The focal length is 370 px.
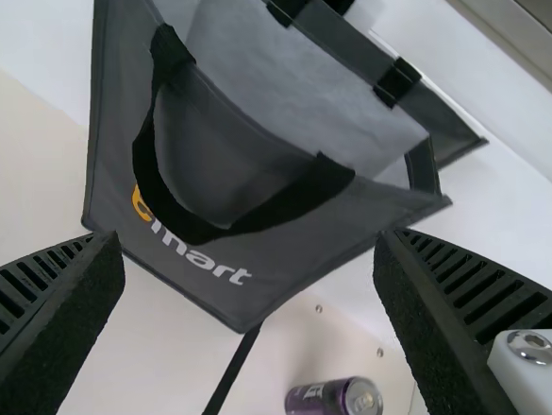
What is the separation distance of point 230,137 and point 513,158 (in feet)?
0.919

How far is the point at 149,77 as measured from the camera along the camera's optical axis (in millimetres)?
253

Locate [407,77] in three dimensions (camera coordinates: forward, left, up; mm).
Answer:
(298, -105, 104)

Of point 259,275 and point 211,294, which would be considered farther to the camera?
point 211,294

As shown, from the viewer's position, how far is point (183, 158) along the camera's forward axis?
266 mm

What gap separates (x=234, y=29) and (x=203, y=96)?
110 millimetres

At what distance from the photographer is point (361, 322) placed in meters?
0.652

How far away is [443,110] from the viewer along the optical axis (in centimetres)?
30.5

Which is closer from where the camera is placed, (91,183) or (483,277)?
(483,277)

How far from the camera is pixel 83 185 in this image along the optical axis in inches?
21.93

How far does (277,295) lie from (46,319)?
353mm

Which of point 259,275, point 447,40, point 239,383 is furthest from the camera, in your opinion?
point 239,383

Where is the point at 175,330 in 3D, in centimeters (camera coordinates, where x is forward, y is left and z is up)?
(51.9, 14.1, -17.3)

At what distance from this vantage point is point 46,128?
1.884ft

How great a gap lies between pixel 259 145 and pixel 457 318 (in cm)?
16.5

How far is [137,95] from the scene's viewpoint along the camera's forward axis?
27.5cm

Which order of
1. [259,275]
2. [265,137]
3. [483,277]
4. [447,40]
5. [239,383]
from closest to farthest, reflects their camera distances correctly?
[483,277] < [265,137] < [259,275] < [447,40] < [239,383]

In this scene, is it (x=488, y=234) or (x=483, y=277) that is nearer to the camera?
(x=483, y=277)

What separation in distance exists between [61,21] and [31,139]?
0.611 ft

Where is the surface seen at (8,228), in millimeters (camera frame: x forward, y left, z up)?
(485, 354, -28)

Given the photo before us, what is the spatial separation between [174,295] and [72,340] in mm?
479

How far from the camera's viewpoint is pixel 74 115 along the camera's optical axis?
0.588 meters

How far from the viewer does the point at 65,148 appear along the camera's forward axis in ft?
1.876
